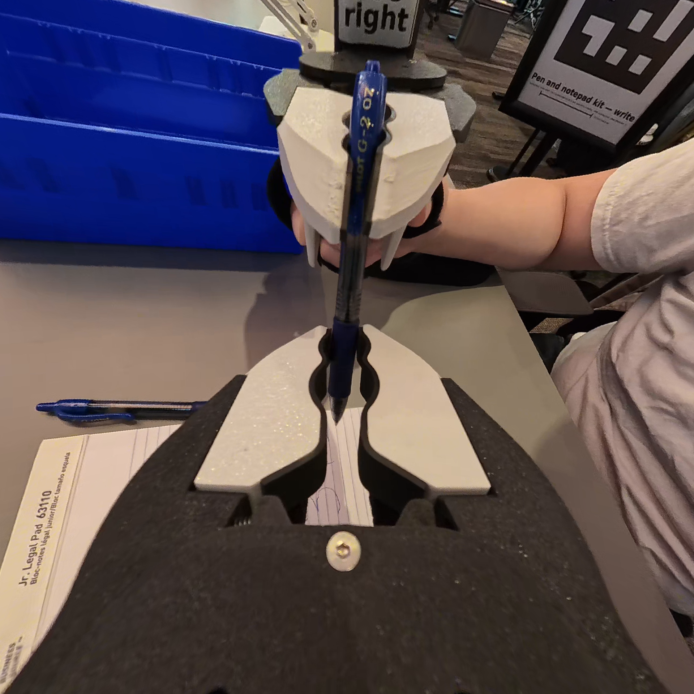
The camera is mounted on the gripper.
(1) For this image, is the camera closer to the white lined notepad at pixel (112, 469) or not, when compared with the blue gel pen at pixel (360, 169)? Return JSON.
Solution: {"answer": false}
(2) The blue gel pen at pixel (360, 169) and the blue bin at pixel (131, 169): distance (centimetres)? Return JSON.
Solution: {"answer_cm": 19.3}
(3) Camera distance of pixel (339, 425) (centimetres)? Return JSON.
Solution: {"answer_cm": 21.6}
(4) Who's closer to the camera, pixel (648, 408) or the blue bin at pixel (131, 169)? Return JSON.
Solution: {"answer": "blue bin at pixel (131, 169)"}
